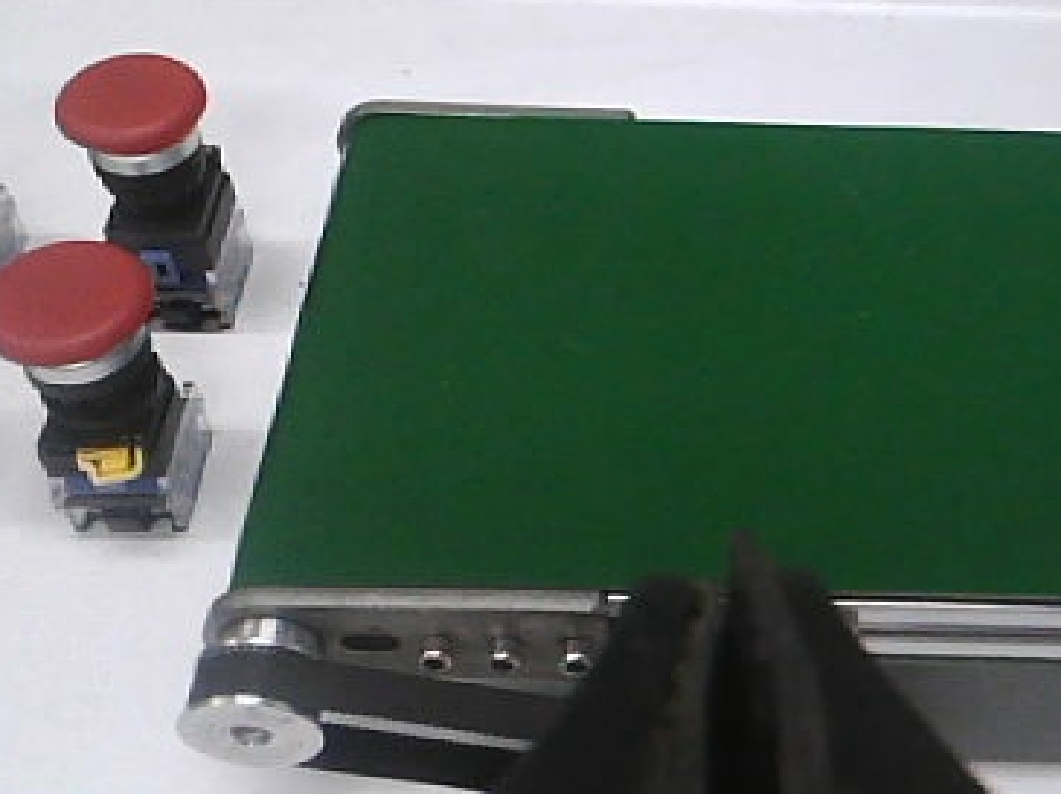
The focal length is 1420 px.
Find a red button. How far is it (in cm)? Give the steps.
Location: (126, 106)
Opposite edges: (56, 104), (204, 104)
Span in the image = 204 − 56 = 148 px
True span ≈ 3.7 cm
Depth = focal length × true span / span in the image = 1420 × 3.7 / 148 = 35.5 cm
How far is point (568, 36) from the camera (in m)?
0.527
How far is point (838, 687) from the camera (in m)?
0.094
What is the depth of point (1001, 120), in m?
0.505
